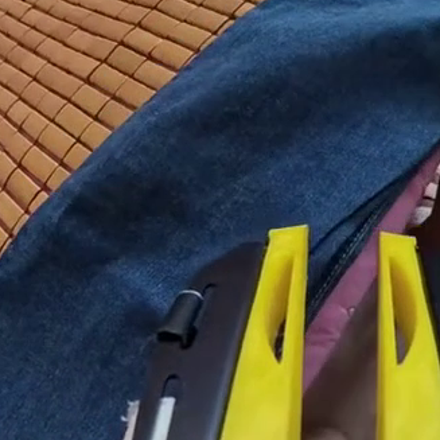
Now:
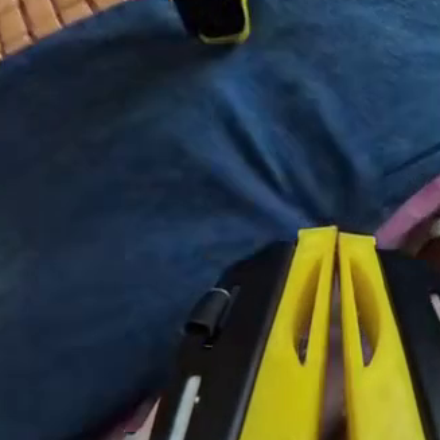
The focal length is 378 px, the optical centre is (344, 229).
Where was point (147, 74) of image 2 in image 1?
[130, 250]
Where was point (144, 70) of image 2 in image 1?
[126, 247]
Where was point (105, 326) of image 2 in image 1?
hidden
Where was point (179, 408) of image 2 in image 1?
on the gripper
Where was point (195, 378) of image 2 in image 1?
on the gripper
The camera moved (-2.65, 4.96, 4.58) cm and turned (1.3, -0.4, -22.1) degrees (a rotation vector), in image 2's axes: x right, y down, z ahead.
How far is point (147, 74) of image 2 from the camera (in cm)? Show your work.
In image 1: (130, 250)
Lens distortion: too large to triangulate
Depth ~ 18.0 cm
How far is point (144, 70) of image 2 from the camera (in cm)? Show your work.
In image 1: (126, 247)
Lens distortion: too large to triangulate
Depth ~ 18.0 cm
